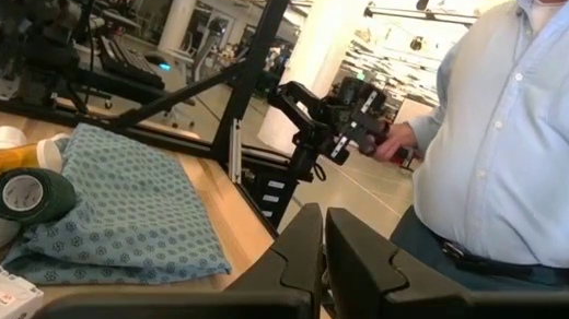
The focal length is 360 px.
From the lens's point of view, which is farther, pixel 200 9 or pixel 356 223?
pixel 200 9

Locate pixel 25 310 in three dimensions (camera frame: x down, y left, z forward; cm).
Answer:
(11.3, 19.2, 26.5)

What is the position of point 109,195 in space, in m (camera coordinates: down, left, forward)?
(0.043, 0.210, 0.430)

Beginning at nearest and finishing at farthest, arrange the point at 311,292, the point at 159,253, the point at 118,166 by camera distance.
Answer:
the point at 311,292
the point at 159,253
the point at 118,166

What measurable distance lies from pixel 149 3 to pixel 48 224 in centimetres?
468.2

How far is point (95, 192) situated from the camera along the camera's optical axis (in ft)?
1.329

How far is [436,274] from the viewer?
6.4 centimetres

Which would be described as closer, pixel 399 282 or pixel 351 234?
pixel 399 282

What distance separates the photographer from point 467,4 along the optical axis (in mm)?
4398

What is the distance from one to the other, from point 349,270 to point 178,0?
4.895 metres

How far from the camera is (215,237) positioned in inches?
18.13

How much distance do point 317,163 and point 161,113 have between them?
0.452 m

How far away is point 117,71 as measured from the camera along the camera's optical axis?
108.5 cm

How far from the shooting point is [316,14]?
444.6 centimetres

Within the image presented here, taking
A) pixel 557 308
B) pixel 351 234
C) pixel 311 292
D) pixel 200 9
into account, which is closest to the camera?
pixel 557 308

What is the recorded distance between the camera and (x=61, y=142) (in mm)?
494

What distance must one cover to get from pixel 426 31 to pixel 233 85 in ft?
15.190

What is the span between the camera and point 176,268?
38.2 centimetres

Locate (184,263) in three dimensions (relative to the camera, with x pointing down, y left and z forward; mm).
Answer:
(112, 108, 384)

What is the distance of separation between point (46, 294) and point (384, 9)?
5.431 m

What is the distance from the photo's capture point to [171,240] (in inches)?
15.90

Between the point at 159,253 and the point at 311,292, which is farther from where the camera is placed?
the point at 159,253

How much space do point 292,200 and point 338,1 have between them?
392.9cm
